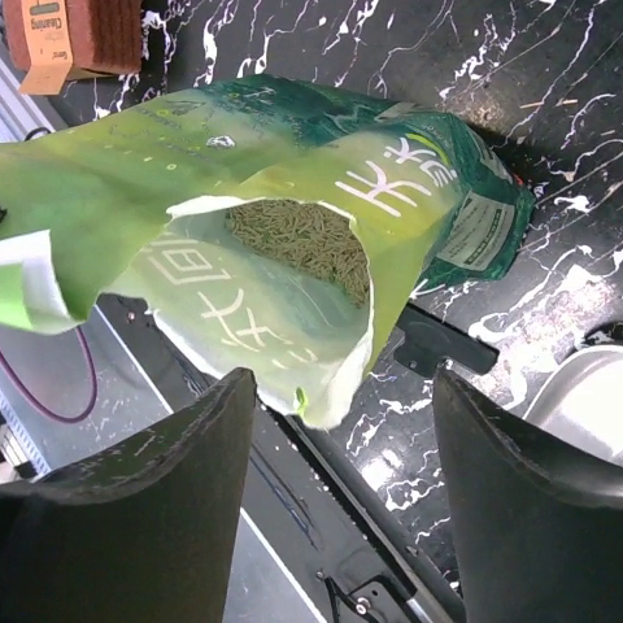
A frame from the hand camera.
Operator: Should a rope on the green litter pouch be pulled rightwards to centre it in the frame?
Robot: yes
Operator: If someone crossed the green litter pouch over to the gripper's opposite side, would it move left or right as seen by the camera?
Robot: right
